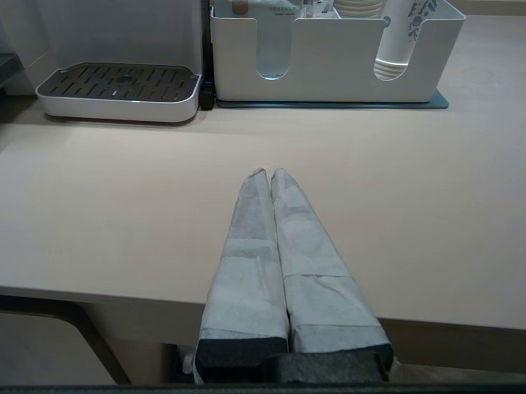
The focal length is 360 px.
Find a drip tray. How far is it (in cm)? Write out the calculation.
Pixel: (105, 81)
Endpoints: (47, 79), (195, 85)
Size in pixels = √((195 − 47)² + (85 − 79)²) = 148 px
Physical size ≈ 18.5 cm
Distance from the camera = focal length × physical size ÷ size in pixels = 360 × 18.5 ÷ 148 = 45.0 cm
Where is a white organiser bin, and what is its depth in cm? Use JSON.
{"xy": [329, 75], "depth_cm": 42.8}
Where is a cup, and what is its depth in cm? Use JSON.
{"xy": [400, 15], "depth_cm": 39.4}
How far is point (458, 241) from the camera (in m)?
0.300
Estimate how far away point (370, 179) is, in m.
0.355
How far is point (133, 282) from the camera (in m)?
0.269
